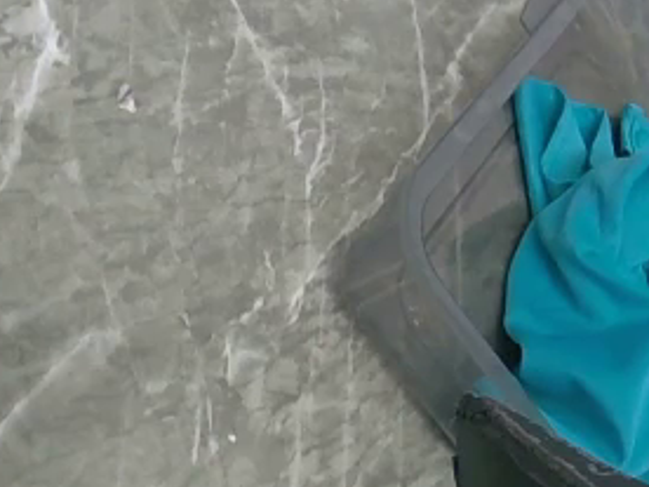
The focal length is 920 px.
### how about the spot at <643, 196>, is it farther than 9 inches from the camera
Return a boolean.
true

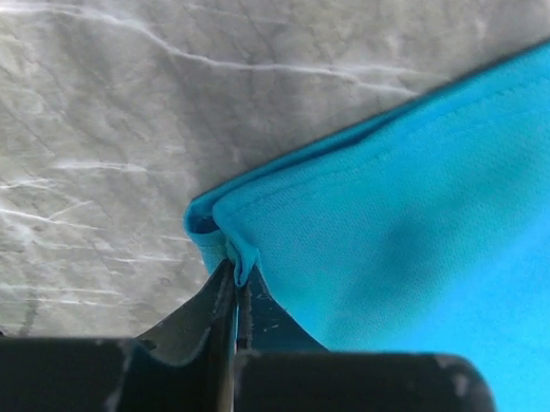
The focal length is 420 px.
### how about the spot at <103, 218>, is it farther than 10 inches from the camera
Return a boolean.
false

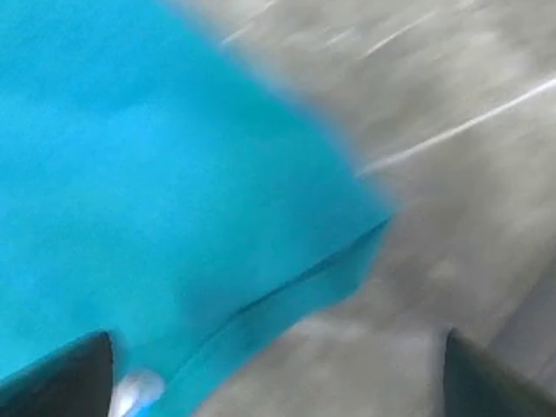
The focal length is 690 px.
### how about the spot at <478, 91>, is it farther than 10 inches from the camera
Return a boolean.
false

